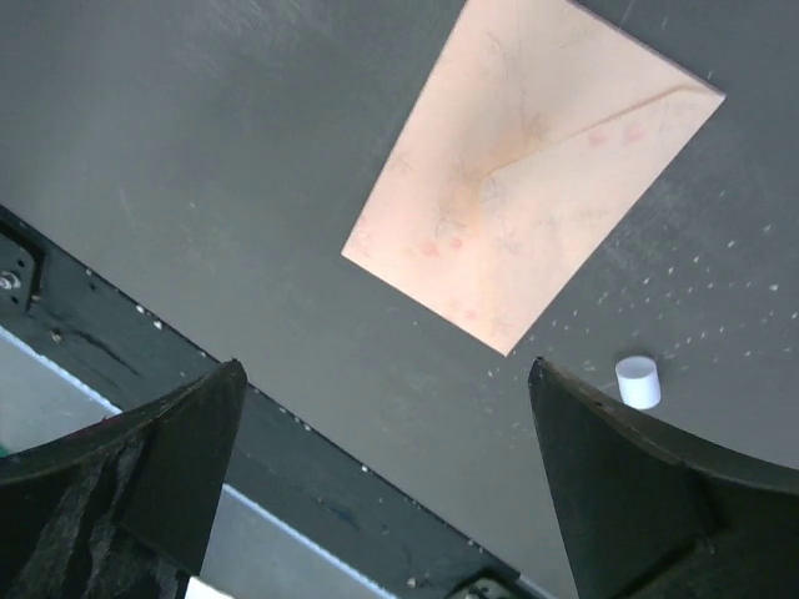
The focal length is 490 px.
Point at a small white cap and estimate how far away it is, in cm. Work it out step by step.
Position in the image: (637, 371)
Opposite edges: (619, 386), (657, 379)
Size in the image = √((657 − 619)² + (386 − 379)²) = 39 px
Physical size ≈ 1.9 cm
Depth = focal length × physical size / size in the image = 490 × 1.9 / 39 = 23.9 cm
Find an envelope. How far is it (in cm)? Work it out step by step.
Position in the image: (547, 119)
Opposite edges: (434, 311), (610, 26)
Size in the image = √((610 − 434)² + (311 − 26)²) = 335 px
Physical size ≈ 15.9 cm
Depth = focal length × physical size / size in the image = 490 × 15.9 / 335 = 23.3 cm
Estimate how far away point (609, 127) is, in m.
0.21
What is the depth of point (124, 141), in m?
0.29
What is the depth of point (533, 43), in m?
0.21
